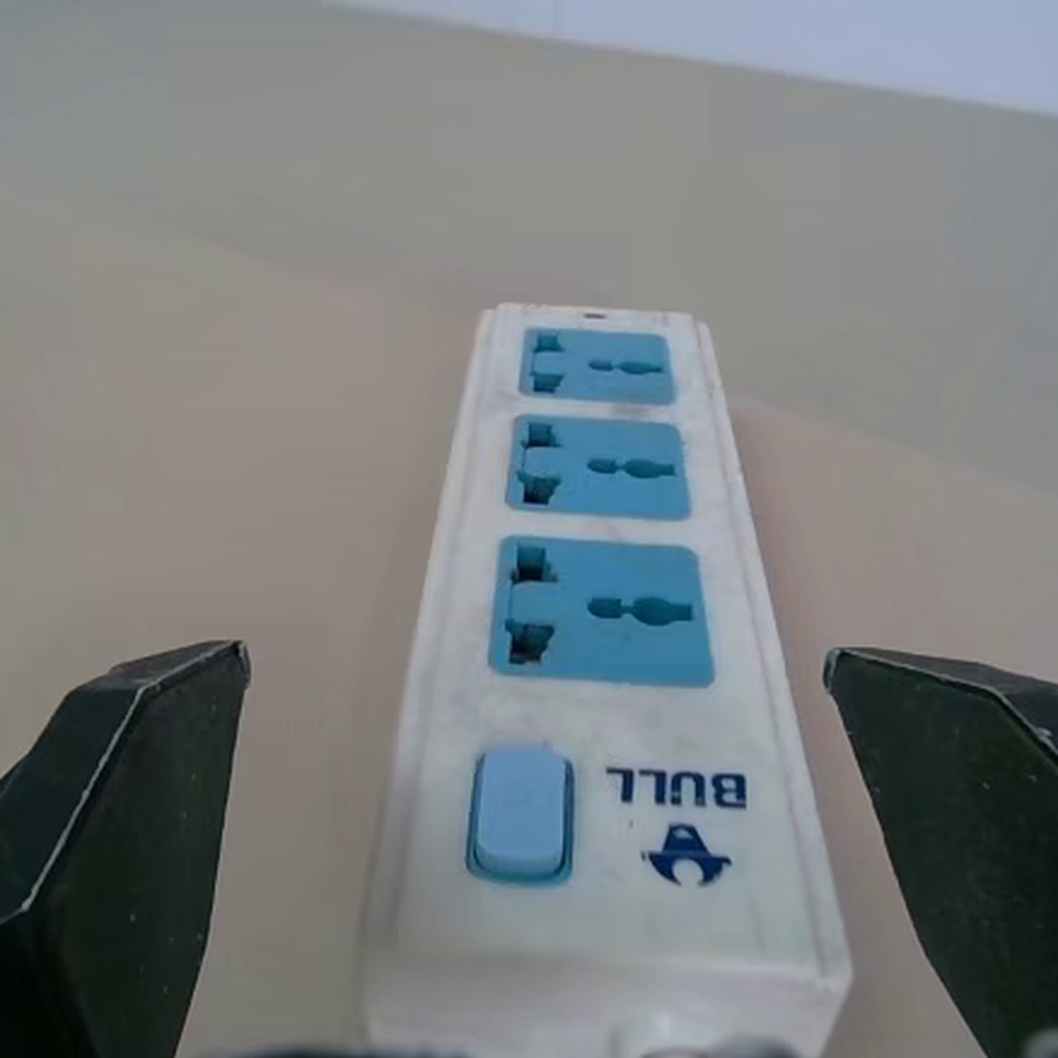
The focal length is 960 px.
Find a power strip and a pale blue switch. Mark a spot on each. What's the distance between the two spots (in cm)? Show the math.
Power strip: pixel (602, 894), depth ≈ 11.2 cm
Pale blue switch: pixel (520, 803), depth ≈ 11.9 cm
Offset across the image ≈ 1.3 cm
Depth offset = 11.9 − 11.2 = 0.7 cm
Distance = √(offset across the image² + depth offset²) = √(1.3² + 0.7²) = 1.5 cm
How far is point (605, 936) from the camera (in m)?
0.11
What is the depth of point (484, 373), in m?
0.21
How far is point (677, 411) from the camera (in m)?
0.20
